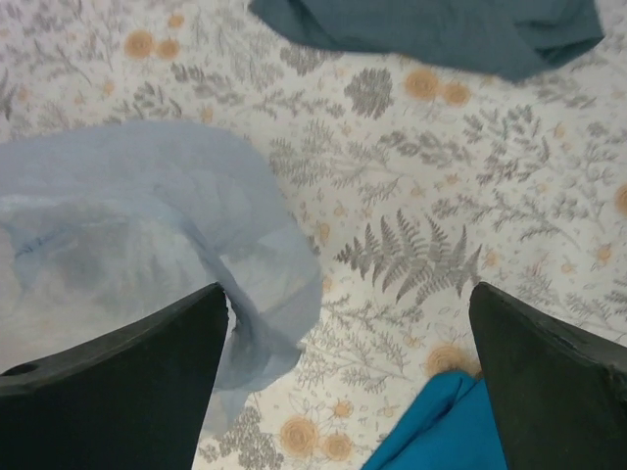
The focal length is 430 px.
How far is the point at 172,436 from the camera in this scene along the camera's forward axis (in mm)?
107

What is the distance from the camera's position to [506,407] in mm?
111

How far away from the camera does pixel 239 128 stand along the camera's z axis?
511 mm

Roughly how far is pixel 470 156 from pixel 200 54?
35.0 cm

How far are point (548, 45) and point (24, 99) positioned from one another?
2.089 ft

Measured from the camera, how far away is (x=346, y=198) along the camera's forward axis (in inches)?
18.69

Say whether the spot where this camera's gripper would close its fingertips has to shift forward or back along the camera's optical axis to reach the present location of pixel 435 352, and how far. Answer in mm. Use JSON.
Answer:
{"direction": "forward", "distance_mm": 283}

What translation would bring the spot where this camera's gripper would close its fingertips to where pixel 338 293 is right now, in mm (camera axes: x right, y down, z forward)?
(16, 43, 311)

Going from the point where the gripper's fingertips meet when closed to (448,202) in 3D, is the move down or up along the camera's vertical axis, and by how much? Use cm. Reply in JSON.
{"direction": "up", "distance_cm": 5.6}

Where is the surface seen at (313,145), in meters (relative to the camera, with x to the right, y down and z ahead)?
(0.000, -0.103, 0.492)

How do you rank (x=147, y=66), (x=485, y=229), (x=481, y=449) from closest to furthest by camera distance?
(x=481, y=449)
(x=485, y=229)
(x=147, y=66)

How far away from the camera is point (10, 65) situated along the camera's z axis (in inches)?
22.93

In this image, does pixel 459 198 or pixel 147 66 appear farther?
pixel 147 66

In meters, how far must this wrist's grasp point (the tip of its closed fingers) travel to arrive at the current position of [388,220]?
0.32

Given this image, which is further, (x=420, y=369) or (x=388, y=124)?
(x=388, y=124)

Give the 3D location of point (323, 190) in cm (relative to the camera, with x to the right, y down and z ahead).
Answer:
(1.3, -5.0, 48.1)

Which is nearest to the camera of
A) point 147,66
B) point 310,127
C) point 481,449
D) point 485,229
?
point 481,449

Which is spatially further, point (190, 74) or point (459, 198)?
point (190, 74)

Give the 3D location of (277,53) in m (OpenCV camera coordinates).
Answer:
(-0.042, -0.219, 0.518)

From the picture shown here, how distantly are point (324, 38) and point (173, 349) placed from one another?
47.3 cm

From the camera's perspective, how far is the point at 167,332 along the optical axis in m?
0.10

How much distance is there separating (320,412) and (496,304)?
1.207 ft

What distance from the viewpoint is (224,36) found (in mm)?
535

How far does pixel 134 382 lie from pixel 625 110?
539mm

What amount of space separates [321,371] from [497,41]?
40.2 centimetres

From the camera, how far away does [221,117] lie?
517 millimetres

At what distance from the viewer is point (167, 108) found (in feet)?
1.75
